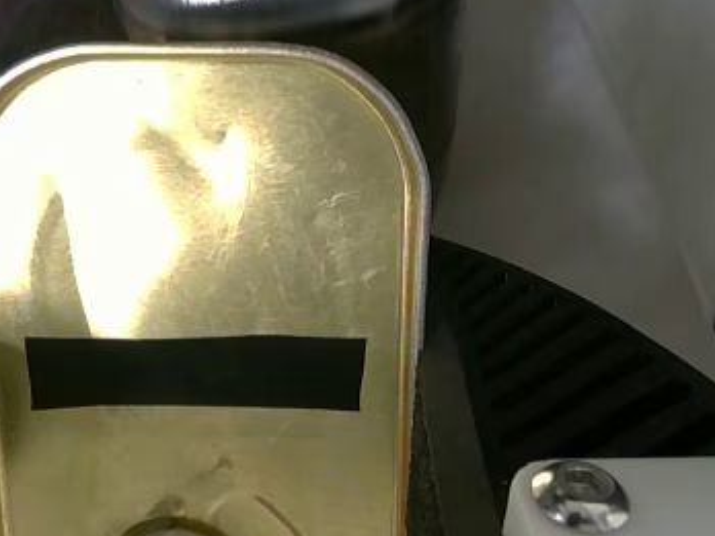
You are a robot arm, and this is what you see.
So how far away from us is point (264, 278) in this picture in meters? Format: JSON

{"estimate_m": 0.095}

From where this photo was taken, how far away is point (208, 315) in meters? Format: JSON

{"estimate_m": 0.095}

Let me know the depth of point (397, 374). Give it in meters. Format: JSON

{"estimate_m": 0.099}

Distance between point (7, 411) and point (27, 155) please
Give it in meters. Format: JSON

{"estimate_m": 0.031}

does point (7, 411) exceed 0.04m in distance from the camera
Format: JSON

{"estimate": true}

